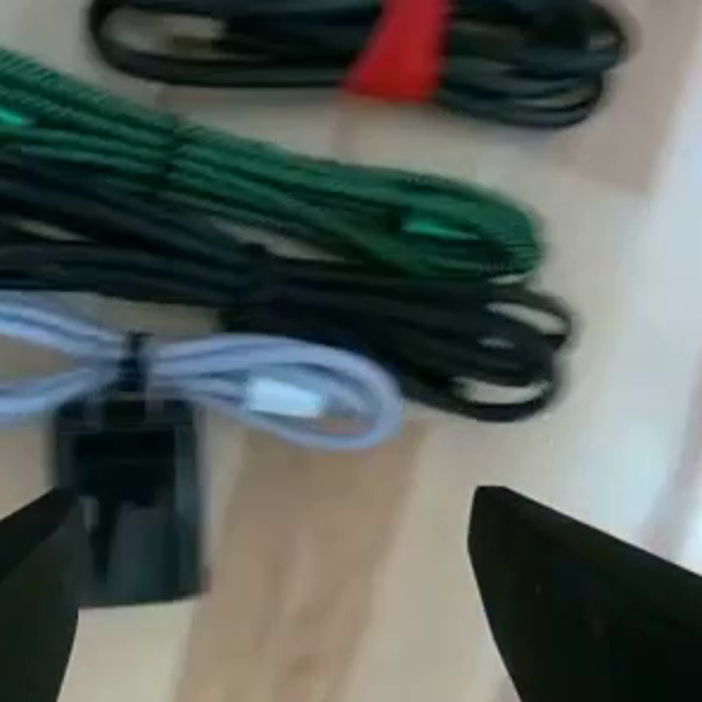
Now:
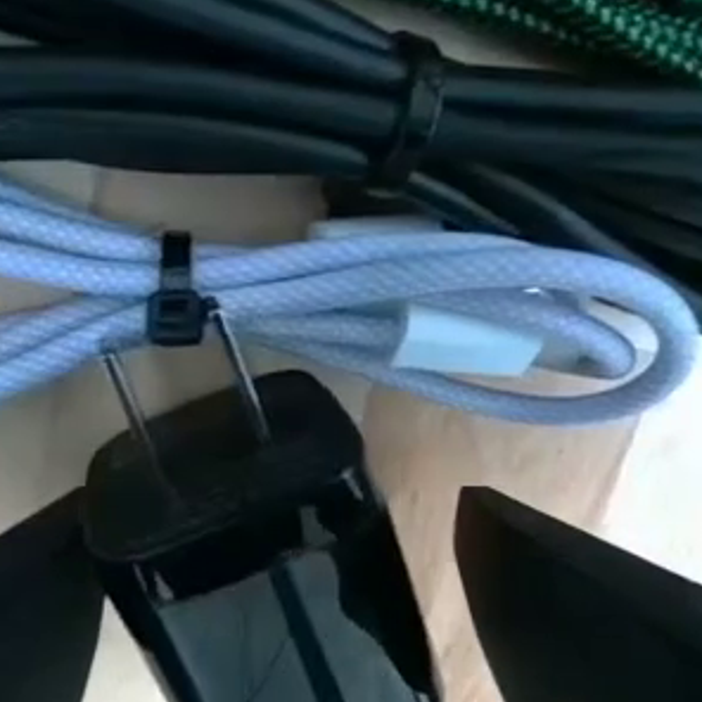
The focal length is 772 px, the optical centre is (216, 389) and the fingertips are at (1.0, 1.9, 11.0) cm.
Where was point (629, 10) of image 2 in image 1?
[377, 236]
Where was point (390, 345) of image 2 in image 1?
[244, 396]
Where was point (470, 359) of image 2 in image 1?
[285, 405]
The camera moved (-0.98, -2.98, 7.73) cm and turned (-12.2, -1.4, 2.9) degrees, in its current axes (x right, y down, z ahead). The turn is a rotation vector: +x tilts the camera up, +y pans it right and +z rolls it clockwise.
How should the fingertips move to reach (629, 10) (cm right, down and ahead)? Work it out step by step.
In image 1: (377, 236)
Lens distortion: small
With the camera's turn undone = (377, 236) rotated by (12.2, 1.4, -2.9) degrees = (396, 44)
Disparity in x = 396 - 629 = -233 px
Pixels from centre = 396 - 216 = 180 px
Depth = (focal length × move right - pixels from centre × move ahead) / disparity = (772 × (-0.98) - 180 × 7.73) / (-233) = (-756.56 - 1391.4) / (-233) = -2147.96 / (-233) = 9.2 cm
Right of the camera = (x - centre x) × depth / focal length = (629 - 216) × 9.2 / 772 = 4.9 cm
Down from the camera = (y - centre y) × depth / focal length = (10 - 389) × 9.2 / 772 = -4.5 cm
From the fingertips = (right, down, depth) - fingertips = (4.9, -4.5, 9.2) - (1.0, 1.9, 11.0) = (3.9, -6.4, -1.8) cm
Is that point where the fingertips would close? no
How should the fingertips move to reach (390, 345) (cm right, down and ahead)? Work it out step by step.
In image 1: (244, 396)
Lens distortion: small
With the camera's turn undone = (244, 396) rotated by (12.2, 1.4, -2.9) degrees = (260, 227)
Disparity in x = 260 - 390 = -130 px
Pixels from centre = 260 - 216 = 44 px
Depth = (focal length × move right - pixels from centre × move ahead) / disparity = (772 × (-0.98) - 44 × 7.73) / (-130) = (-756.56 - 340.12) / (-130) = -1096.68 / (-130) = 8.4 cm
Right of the camera = (x - centre x) × depth / focal length = (390 - 216) × 8.4 / 772 = 1.9 cm
Down from the camera = (y - centre y) × depth / focal length = (345 - 389) × 8.4 / 772 = -0.5 cm
From the fingertips = (right, down, depth) - fingertips = (1.9, -0.5, 8.4) - (1.0, 1.9, 11.0) = (0.9, -2.4, -2.6) cm
Is that point where the fingertips would close? no
